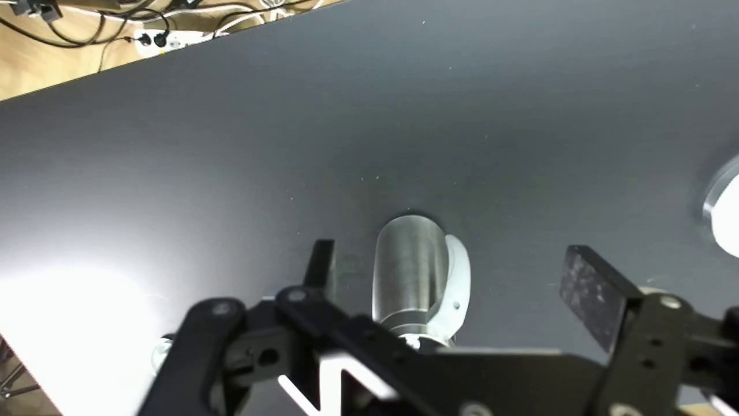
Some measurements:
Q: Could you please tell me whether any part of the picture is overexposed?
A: Yes, there is a bright, washed-out glare at the lower left.
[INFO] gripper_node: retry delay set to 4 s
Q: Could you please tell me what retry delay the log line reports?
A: 4 s
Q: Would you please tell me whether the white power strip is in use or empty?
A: It is in use, with dark plugs inserted in it.
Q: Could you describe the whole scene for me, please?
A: A black gripper reaches in over a dark, smooth tabletop, with a silver metal vessel with a white handle between its fingers. A round white object is partly in view at the right edge. Beyond the table at the upper left, cables and a white power strip lie on a light wood-coloured floor.
Q: How far is the spot at 156,325 from me, looking through this camera in mm?
A: 683 millimetres
